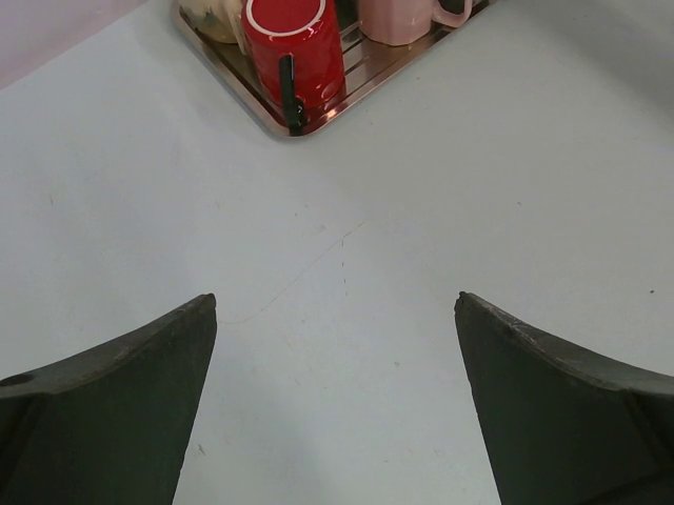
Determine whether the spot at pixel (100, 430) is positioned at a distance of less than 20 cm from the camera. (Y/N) Y.
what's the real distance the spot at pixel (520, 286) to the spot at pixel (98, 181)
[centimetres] Around 41.8 cm.
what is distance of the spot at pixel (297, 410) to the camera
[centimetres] About 33.0 cm from the camera.
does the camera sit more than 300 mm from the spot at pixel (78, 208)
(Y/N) Y.
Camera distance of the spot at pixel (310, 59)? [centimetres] Its depth is about 36.2 cm.
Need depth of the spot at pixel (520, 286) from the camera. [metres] Somewhere near 0.345 m.
